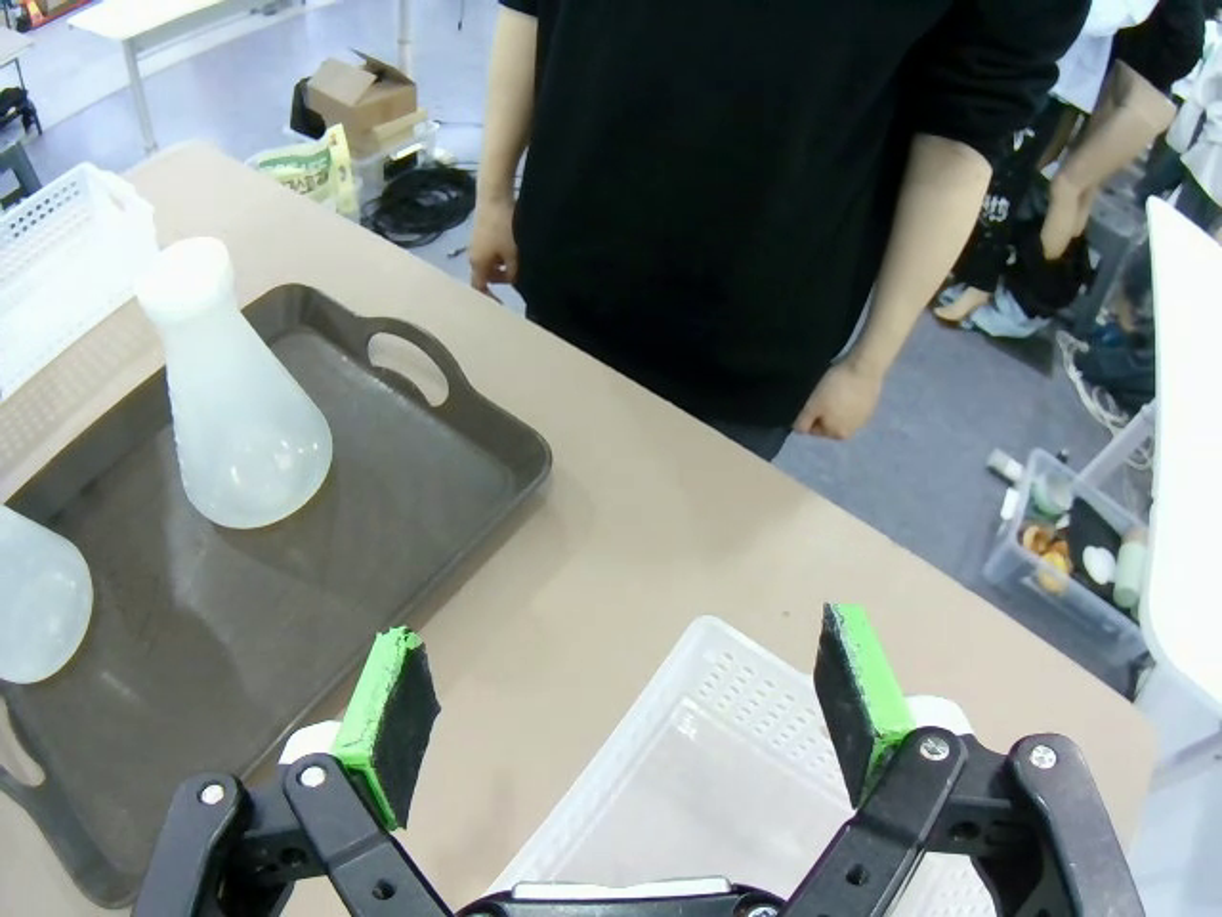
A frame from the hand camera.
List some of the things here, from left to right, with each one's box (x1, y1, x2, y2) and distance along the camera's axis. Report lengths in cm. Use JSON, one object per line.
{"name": "dark brown tray", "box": [0, 287, 550, 907], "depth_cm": 35.1}
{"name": "white plastic basket", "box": [0, 164, 157, 401], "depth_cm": 43.2}
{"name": "white plastic flask", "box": [0, 504, 94, 684], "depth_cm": 30.7}
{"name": "white plastic flask", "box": [136, 237, 332, 529], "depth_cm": 35.4}
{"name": "cardboard box", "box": [307, 52, 416, 149], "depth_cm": 177.2}
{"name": "clear plastic bin", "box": [353, 120, 439, 206], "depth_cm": 192.3}
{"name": "black cable coil", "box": [363, 164, 475, 248], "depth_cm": 200.4}
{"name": "white plastic basket", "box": [493, 617, 995, 917], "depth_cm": 34.9}
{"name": "clear plastic bin", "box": [983, 449, 1146, 661], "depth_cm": 140.1}

